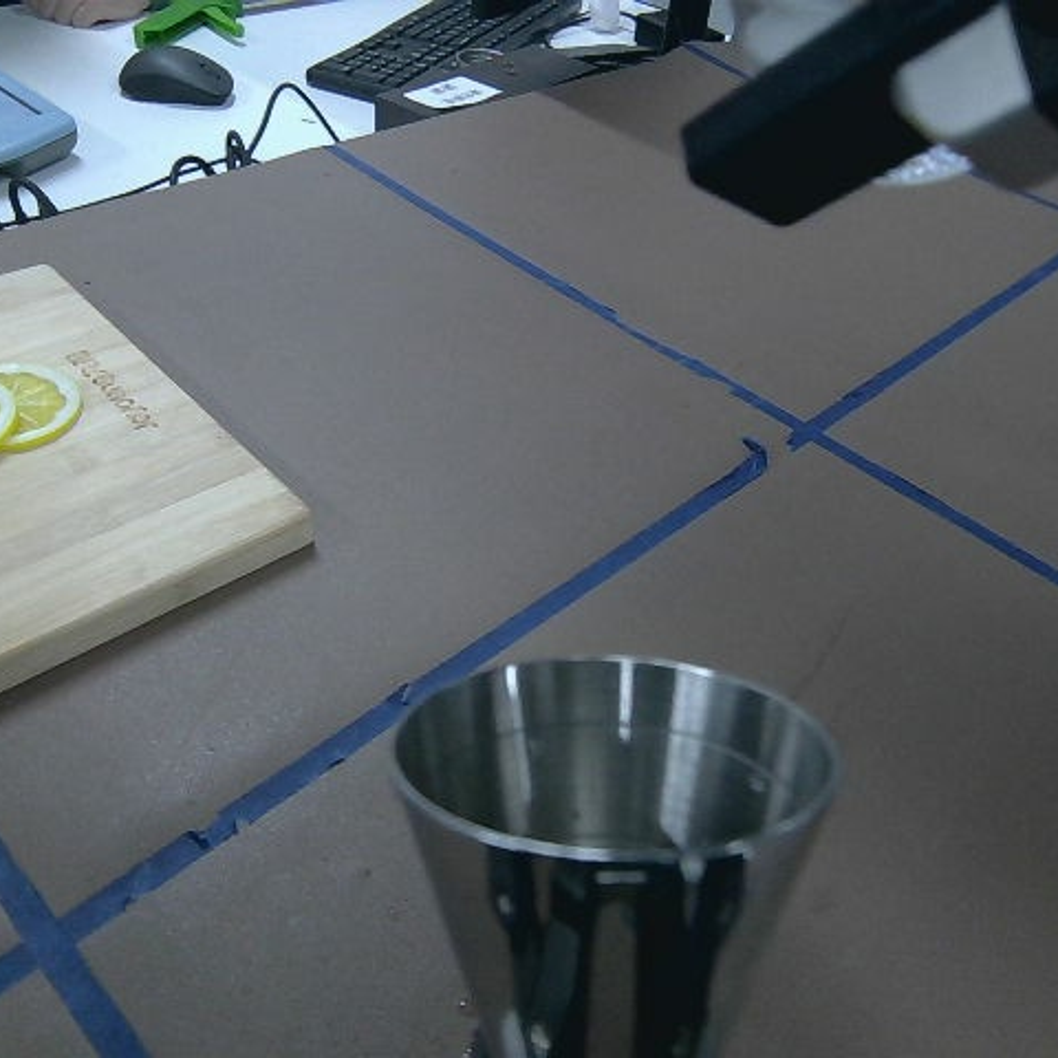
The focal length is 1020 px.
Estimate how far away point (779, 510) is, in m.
0.465
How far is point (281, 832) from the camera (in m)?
0.323
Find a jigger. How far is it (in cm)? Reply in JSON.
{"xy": [613, 814], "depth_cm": 14.0}
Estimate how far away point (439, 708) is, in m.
0.127
